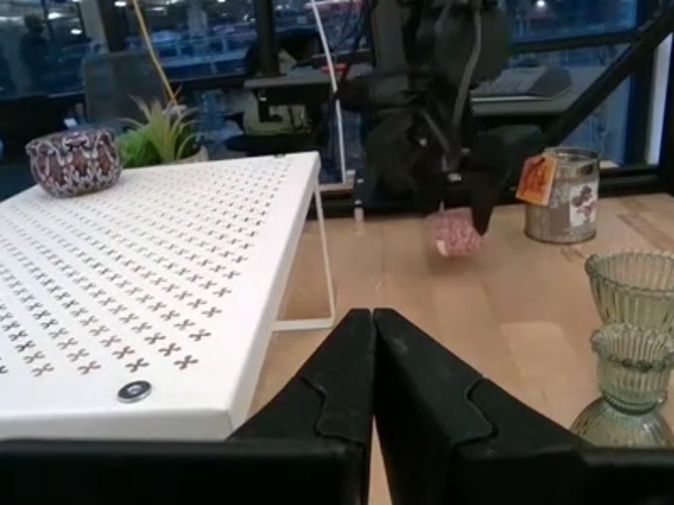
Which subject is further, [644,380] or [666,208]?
[666,208]

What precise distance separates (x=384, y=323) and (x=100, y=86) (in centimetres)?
340.7

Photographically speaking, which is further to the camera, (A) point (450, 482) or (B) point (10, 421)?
(B) point (10, 421)

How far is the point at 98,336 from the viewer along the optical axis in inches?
7.19

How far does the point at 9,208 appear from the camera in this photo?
36.5 centimetres

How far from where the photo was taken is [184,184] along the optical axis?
0.379 m

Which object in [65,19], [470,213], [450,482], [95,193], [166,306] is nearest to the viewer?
[450,482]

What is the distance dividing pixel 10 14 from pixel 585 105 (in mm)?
3385

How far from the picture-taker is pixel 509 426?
0.063 metres

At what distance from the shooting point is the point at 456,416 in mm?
65

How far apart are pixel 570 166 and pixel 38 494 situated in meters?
0.623

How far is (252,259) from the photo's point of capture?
0.758ft

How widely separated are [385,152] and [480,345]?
19.0 centimetres

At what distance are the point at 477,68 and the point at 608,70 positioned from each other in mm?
354

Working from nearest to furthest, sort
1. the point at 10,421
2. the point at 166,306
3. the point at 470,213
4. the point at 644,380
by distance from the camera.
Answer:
the point at 10,421, the point at 166,306, the point at 644,380, the point at 470,213

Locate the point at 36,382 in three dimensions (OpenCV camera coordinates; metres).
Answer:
(-0.090, 0.039, 0.161)

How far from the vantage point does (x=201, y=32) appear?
3058 millimetres

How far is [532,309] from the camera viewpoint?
496mm

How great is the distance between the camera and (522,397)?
38.8 cm

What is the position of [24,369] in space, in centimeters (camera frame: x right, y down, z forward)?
(-9.9, 3.7, 16.9)

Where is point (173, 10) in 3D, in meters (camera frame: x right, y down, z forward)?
(-0.931, -1.370, 3.017)

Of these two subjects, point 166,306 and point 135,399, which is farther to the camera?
point 166,306

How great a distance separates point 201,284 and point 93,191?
0.689 ft
